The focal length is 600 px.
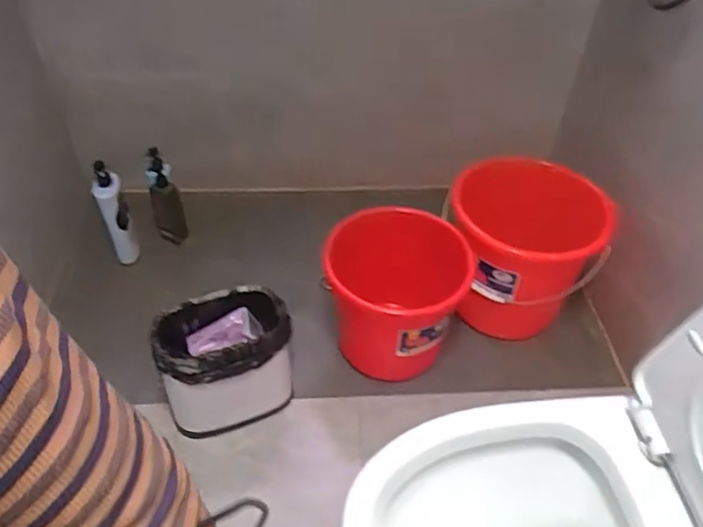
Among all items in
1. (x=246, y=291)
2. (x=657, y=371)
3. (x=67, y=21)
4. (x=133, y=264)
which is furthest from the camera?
(x=133, y=264)

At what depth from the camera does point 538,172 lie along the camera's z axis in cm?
134.5

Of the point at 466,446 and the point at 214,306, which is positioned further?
the point at 214,306

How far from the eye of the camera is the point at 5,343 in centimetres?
21.3

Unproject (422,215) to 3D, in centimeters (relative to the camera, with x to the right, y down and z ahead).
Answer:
(16.1, -10.9, 135.7)

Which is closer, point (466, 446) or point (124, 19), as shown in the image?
point (466, 446)

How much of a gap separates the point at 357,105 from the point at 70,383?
4.415 feet

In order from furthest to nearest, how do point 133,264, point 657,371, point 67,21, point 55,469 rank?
point 133,264, point 67,21, point 657,371, point 55,469

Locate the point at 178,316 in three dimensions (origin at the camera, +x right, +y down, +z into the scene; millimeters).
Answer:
(-358, 110, 1242)

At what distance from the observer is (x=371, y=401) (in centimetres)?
133.3

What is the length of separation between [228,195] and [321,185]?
0.915 ft

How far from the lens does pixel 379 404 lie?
51.64 inches

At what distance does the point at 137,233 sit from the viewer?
1.678 meters

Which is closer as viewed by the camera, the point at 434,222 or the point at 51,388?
the point at 51,388

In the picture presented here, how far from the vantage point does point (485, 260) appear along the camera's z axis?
130.8 centimetres

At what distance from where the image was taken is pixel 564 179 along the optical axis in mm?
1316

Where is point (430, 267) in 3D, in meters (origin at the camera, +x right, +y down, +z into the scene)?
(0.181, 0.010, 1.370)

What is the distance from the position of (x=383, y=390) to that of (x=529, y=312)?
398 mm

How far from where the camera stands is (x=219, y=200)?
1.791m

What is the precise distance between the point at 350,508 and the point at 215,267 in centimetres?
103.5

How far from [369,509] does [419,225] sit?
70.1 cm

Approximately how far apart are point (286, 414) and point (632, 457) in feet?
2.322

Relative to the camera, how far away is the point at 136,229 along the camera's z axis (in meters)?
1.678
